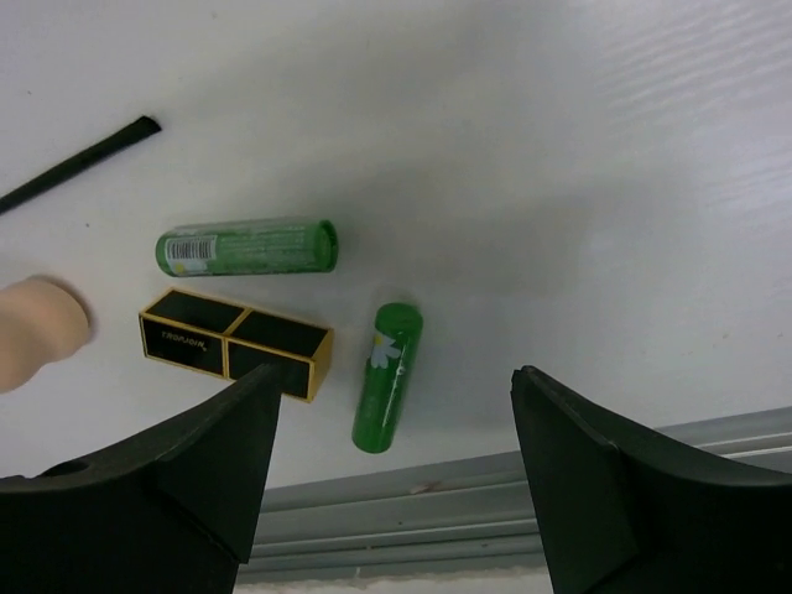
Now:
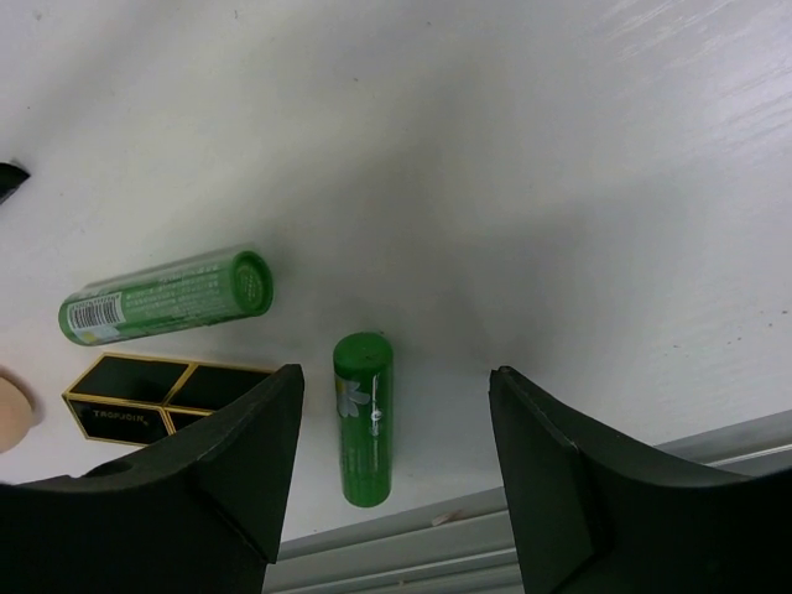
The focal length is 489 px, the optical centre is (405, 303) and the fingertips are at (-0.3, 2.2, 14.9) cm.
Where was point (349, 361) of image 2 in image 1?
[388, 322]
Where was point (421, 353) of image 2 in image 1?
[447, 323]
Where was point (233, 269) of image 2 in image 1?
[316, 231]
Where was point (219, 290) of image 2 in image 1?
[303, 246]
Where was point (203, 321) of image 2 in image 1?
[282, 269]
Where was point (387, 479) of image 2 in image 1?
[392, 432]
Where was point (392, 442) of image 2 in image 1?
[404, 400]
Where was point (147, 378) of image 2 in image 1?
[211, 312]
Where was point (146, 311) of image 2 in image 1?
[237, 253]
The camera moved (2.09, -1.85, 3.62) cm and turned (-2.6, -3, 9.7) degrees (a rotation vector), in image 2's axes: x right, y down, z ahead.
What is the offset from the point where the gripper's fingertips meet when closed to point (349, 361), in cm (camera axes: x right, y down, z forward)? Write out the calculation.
In image 1: (388, 322)
Lens distortion: small
Without the rotation = (388, 322) rotated by (2.6, 3, -9.7) degrees = (415, 300)
Parallax in x = 415 - 349 = 66 px
Pixels from centre = 415 - 405 = 10 px
Depth = (focal length * move right - pixels from centre * move ahead) / parallax = (489 * 2.09 - 10 * 3.62) / 66 = (1022.01 - 36.2) / 66 = 985.81 / 66 = 14.9 cm
Right of the camera = (x - centre x) * depth / focal length = (349 - 405) * 14.9 / 489 = -1.7 cm
Down from the camera = (y - centre y) * depth / focal length = (361 - 303) * 14.9 / 489 = 1.8 cm
From the fingertips = (right, down, depth) - fingertips = (-1.7, 1.8, 14.9) - (-0.3, 2.2, 14.9) = (-1.4, -0.4, 0.0) cm
Between the fingers? yes
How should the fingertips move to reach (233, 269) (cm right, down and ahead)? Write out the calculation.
In image 1: (316, 231)
Lens distortion: small
Without the rotation = (316, 231) rotated by (2.6, 3, -9.7) degrees = (329, 223)
Parallax in x = 329 - 233 = 96 px
Pixels from centre = 329 - 405 = -76 px
Depth = (focal length * move right - pixels from centre * move ahead) / parallax = (489 * 2.09 - (-76) * 3.62) / 96 = (1022.01 - (-275.12)) / 96 = 1297.13 / 96 = 13.5 cm
Right of the camera = (x - centre x) * depth / focal length = (233 - 405) * 13.5 / 489 = -4.7 cm
Down from the camera = (y - centre y) * depth / focal length = (269 - 303) * 13.5 / 489 = -0.9 cm
From the fingertips = (right, down, depth) - fingertips = (-4.7, -0.9, 13.5) - (-0.3, 2.2, 14.9) = (-4.4, -3.1, -1.4) cm
Between the fingers? no
